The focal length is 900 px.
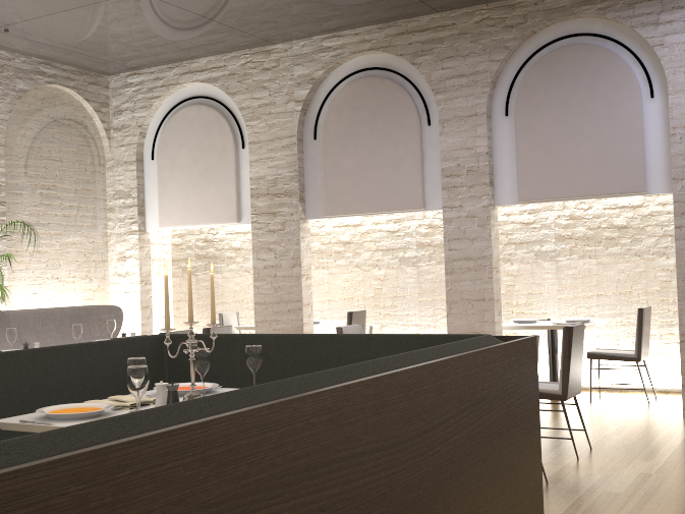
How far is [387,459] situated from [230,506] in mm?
875

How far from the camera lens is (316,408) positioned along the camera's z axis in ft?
8.37

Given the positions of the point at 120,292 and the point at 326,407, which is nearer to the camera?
the point at 326,407

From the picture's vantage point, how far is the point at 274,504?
234 centimetres

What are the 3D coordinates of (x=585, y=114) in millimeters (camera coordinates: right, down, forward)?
(2217, -1301, 8315)

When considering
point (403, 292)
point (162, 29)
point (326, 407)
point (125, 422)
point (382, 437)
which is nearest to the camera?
point (125, 422)

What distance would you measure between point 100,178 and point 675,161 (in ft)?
20.8

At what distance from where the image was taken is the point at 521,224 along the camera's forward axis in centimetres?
1004

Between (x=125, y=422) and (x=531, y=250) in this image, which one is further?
(x=531, y=250)

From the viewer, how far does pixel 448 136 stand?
8.86 meters

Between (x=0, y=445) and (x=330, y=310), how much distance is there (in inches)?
371

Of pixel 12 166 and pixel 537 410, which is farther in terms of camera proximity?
pixel 12 166

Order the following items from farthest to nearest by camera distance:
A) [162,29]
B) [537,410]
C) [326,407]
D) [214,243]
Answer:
[214,243], [162,29], [537,410], [326,407]

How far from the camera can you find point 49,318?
8.67 m

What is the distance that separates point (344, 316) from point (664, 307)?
3.70 m

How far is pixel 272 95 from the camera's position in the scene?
32.2ft

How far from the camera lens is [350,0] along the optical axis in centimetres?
837

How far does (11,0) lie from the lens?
26.0 feet

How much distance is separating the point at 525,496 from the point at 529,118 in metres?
5.06

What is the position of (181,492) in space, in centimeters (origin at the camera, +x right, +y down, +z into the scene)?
(-36, 53, 201)

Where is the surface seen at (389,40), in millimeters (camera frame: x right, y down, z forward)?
(472, -2197, 9158)

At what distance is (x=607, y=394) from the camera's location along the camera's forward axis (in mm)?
9335

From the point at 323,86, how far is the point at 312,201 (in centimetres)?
124
